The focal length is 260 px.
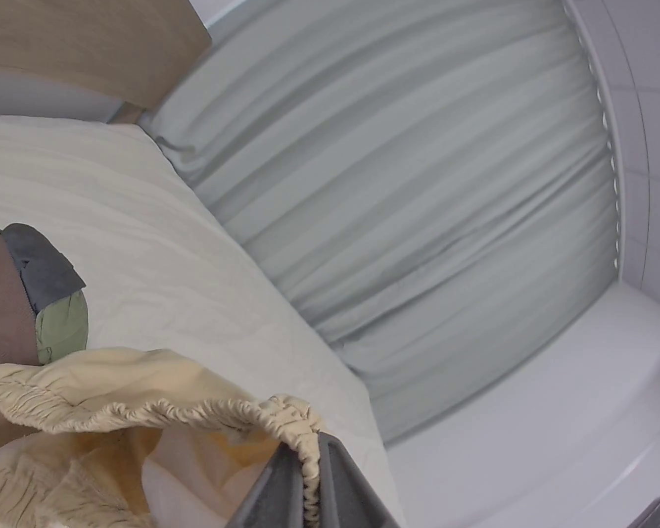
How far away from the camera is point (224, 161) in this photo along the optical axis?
1.054 metres

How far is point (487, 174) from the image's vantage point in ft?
4.108

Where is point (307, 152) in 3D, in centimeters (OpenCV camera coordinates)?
(-9.0, -49.0, 109.6)

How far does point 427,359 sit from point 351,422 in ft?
2.700

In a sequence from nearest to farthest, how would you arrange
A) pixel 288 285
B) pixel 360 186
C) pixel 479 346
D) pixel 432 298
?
pixel 360 186 < pixel 288 285 < pixel 432 298 < pixel 479 346

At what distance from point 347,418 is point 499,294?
124.3cm

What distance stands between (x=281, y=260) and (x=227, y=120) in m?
0.689

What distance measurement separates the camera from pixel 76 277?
283 millimetres

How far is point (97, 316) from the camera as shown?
12.40 inches

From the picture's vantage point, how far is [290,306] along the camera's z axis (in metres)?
1.284

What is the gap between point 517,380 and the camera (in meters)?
1.716

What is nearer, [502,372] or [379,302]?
[379,302]

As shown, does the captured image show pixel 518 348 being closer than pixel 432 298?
No

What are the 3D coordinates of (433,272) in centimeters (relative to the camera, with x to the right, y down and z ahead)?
(55.8, 3.5, 134.7)

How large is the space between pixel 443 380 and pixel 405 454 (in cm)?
73.4

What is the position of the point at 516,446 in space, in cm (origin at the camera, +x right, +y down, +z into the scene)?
(145.2, 128.6, 138.5)

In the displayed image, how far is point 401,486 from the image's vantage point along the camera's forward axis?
1.539 meters

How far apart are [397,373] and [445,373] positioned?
382 millimetres

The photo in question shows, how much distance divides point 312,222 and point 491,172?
0.992 m

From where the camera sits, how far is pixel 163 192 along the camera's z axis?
0.775 meters

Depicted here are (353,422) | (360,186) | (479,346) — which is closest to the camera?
(353,422)

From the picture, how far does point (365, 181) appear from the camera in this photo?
46.63 inches
